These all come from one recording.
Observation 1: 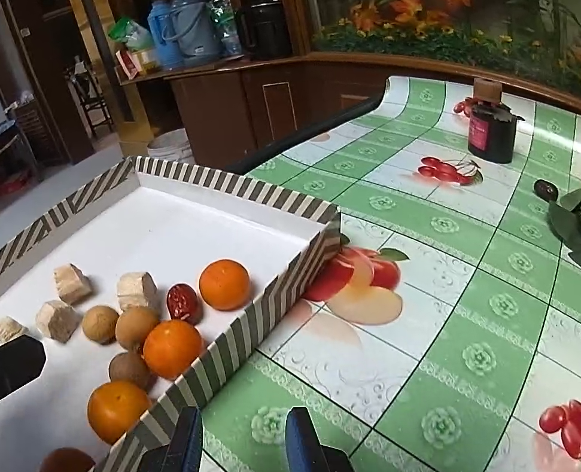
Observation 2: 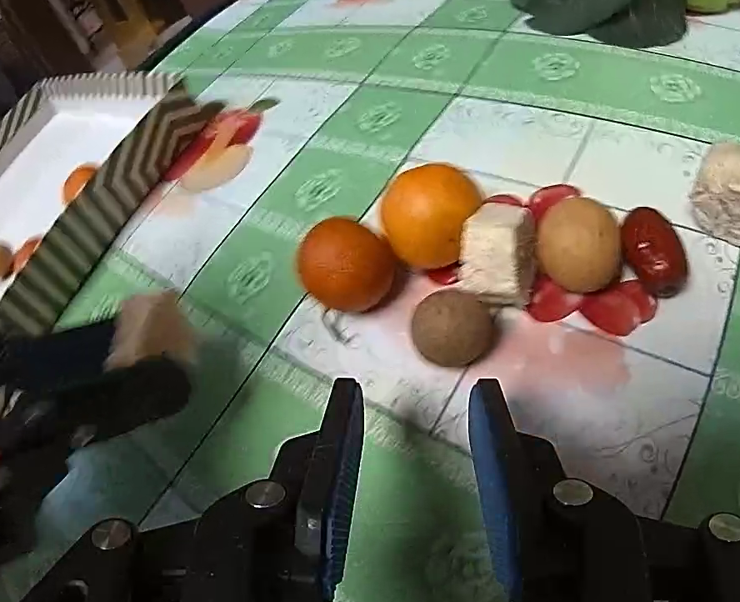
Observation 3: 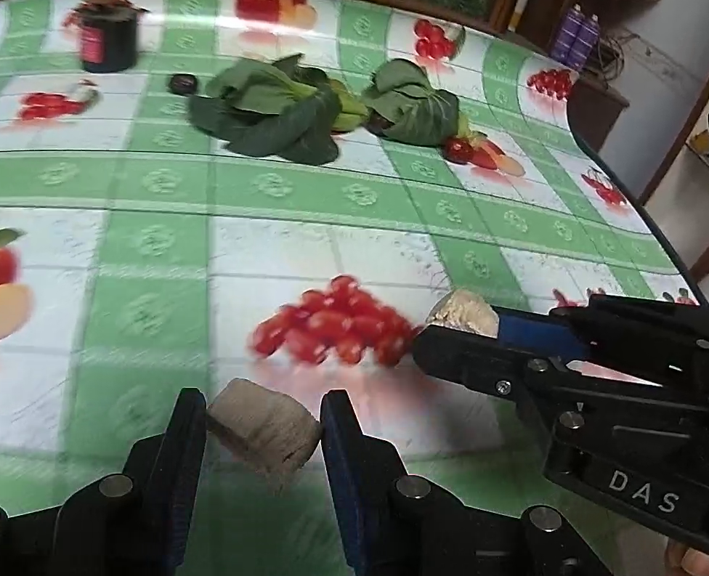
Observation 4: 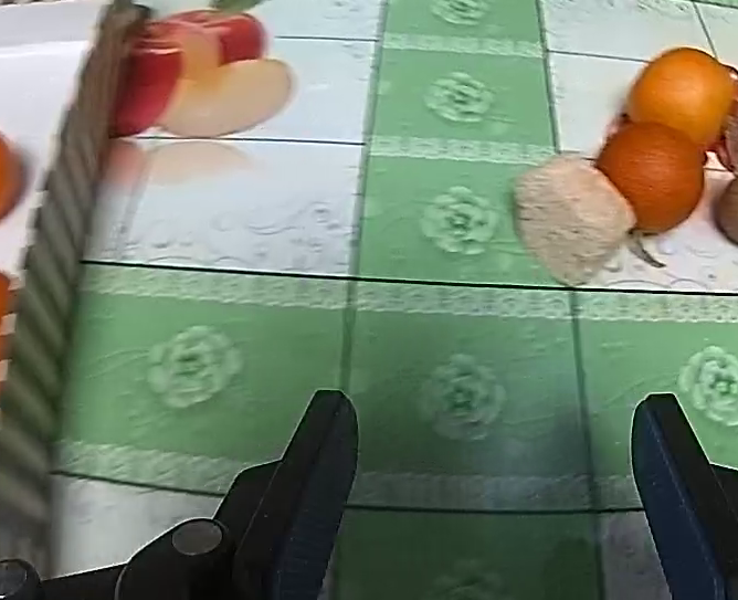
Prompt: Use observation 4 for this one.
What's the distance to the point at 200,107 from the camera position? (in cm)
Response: roughly 21.2 cm

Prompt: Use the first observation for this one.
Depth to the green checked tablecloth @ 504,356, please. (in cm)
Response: roughly 17.5 cm

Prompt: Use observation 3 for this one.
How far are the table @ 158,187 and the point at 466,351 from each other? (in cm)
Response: roughly 19.5 cm

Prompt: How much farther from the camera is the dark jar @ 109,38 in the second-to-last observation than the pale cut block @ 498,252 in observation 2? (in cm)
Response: 16.5 cm

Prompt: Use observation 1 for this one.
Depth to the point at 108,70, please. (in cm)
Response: roughly 182.6 cm

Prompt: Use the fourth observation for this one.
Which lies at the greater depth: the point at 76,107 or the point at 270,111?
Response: the point at 270,111

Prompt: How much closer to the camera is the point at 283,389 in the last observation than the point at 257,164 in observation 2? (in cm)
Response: 8.1 cm

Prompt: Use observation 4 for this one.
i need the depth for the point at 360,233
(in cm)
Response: roughly 18.6 cm

